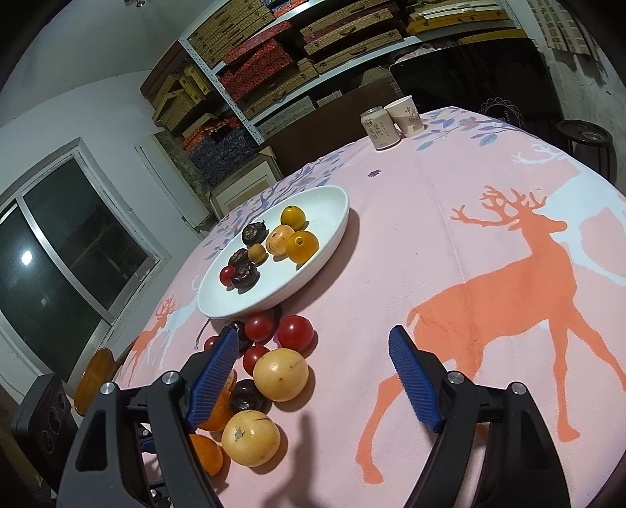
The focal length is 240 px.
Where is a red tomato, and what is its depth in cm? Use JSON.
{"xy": [294, 328], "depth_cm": 18.8}
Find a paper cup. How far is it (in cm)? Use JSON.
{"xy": [403, 111], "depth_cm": 40.9}
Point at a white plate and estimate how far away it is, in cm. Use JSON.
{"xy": [324, 205], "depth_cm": 35.5}
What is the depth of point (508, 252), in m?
0.143
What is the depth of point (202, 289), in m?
0.340
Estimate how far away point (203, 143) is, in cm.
152.1
